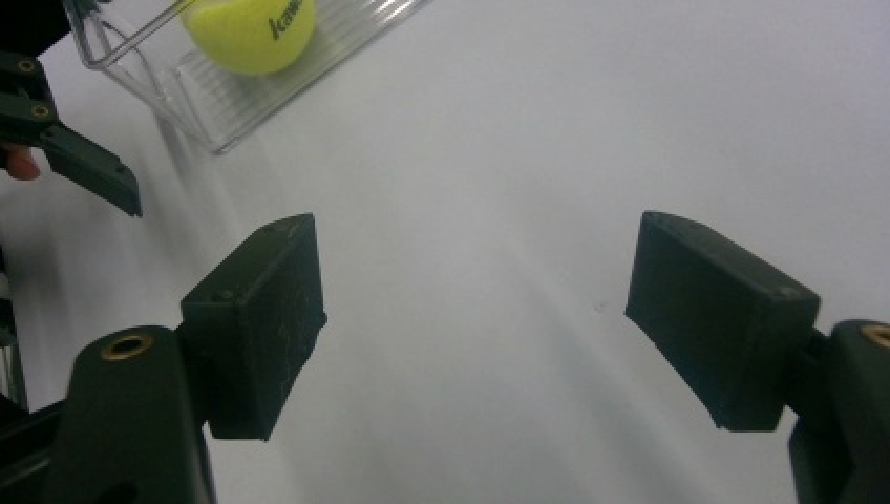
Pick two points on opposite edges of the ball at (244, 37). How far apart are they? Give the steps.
Physical size ≈ 5.8 cm
Edge pixels: (192, 37), (311, 37)
Size in pixels = 311 - 192 = 119 px
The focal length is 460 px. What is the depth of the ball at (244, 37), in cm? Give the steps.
Distance = focal length * physical size / size in pixels = 460 * 5.8 / 119 = 22.4 cm
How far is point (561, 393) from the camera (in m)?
0.16
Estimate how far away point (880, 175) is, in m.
0.16
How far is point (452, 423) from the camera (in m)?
0.17
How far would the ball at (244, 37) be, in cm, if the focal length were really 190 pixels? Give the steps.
Distance = focal length * physical size / size in pixels = 190 * 5.8 / 119 = 9.3 cm
